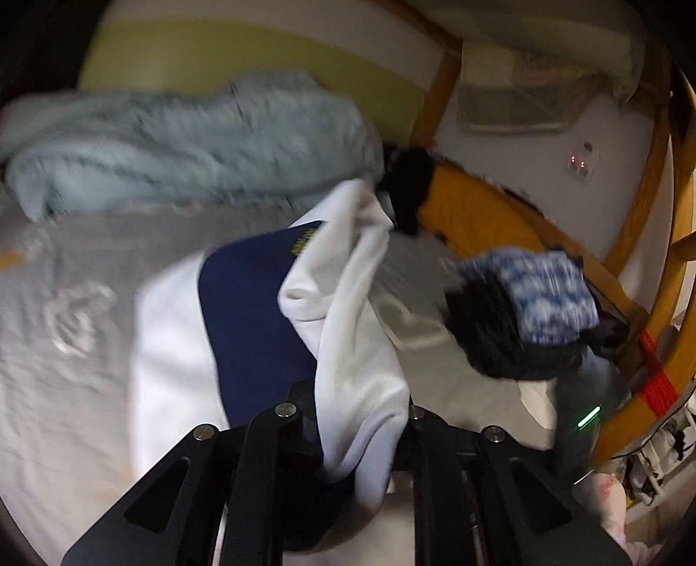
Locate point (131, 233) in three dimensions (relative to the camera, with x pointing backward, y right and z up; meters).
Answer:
(-0.379, -0.408, 0.109)

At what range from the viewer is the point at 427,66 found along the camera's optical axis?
2.910 ft

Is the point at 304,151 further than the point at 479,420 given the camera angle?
Yes

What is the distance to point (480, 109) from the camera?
80.0 cm

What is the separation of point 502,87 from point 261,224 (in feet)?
3.415

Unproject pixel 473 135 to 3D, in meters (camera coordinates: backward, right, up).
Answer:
(-0.946, 0.570, 0.693)

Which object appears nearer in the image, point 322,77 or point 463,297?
point 463,297

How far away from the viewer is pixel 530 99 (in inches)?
23.89

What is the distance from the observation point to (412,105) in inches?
39.74

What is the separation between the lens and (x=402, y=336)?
39.9 centimetres

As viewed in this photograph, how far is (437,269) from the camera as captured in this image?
2.158ft

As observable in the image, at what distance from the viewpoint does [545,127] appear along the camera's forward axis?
0.603 meters

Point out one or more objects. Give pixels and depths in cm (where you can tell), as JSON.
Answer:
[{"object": "blue-white cloth", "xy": [522, 314], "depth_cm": 34.0}, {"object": "navy panel", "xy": [252, 314]}, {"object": "orange pillow", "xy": [474, 218], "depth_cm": 77.7}, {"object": "large white garment", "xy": [361, 331]}, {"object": "light blue duvet", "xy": [187, 144], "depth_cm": 47.3}]

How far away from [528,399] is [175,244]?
26.04 inches

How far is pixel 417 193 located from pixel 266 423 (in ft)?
3.091

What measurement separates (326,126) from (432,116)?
0.805 meters

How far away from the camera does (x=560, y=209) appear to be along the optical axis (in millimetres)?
689
